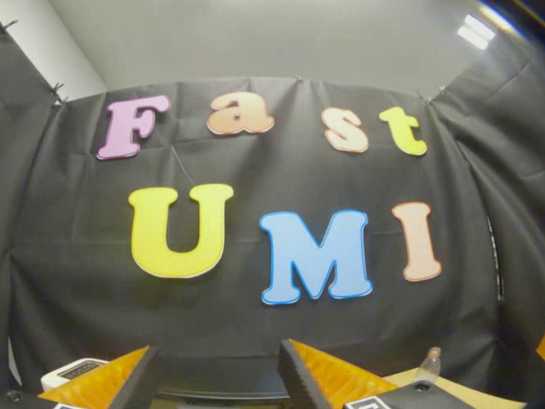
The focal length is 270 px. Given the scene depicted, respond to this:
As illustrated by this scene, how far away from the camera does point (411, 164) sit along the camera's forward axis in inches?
40.87

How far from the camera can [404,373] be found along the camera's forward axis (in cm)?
66.1

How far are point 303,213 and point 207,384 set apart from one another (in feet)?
2.108

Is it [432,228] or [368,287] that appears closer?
[368,287]

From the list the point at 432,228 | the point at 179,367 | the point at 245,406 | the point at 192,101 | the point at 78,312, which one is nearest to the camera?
the point at 245,406

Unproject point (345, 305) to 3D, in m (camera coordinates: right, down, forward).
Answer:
(0.249, 0.352, 0.761)

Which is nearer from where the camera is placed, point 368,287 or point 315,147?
point 368,287

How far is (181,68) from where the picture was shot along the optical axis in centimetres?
235.7

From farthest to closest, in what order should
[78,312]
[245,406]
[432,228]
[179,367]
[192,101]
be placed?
1. [192,101]
2. [432,228]
3. [78,312]
4. [179,367]
5. [245,406]

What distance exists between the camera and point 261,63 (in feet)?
7.809

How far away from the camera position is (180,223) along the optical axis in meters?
0.795

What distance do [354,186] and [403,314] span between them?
1.799 ft

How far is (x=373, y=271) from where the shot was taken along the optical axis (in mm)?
819

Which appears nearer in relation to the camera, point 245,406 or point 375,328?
point 245,406

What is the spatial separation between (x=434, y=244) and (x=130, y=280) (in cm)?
111.0

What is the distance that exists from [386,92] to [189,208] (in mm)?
1265

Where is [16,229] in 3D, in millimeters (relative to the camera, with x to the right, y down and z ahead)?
(-934, 76, 616)

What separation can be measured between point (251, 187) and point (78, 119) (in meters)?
0.935

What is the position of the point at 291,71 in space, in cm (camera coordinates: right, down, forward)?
(28.4, -158.8, 244.5)

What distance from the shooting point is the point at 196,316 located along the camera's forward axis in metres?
0.686

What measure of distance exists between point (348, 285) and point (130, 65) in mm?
3007

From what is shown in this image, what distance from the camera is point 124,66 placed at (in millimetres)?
2167

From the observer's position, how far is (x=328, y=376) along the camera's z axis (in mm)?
95
